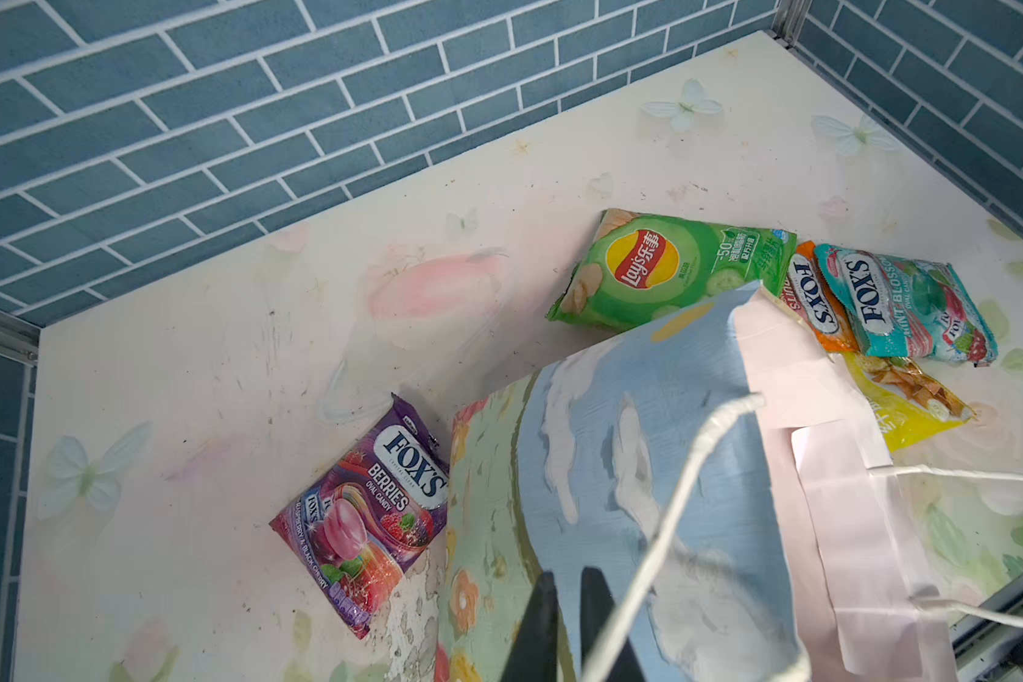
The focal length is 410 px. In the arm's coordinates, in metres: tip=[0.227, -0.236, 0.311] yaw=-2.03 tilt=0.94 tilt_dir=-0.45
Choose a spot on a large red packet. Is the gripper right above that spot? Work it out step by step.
Large red packet: pixel (369, 516)
Spot straight below the gripper: (573, 568)
Gap right in the image ≈ -0.183 m
Gap up in the image ≈ 0.040 m
Image right, in the arm's axes = (cos(yaw), sin(yaw)) = (cos(-2.03), sin(-2.03)) = (-0.443, -0.896)
Image up, in the arm's axes = (-sin(yaw), cos(yaw)) = (0.896, -0.443)
Move = gap right × image right + gap up × image up = -0.183 × (-0.443, -0.896) + 0.040 × (0.896, -0.443) = (0.117, 0.146) m
Goal = tip + move = (0.227, -0.236) + (0.117, 0.146) = (0.344, -0.090) m
Distance to move = √(0.117² + 0.146²) = 0.187 m
Lined up (within 0.02 m)? 0.187 ≥ 0.02, so no
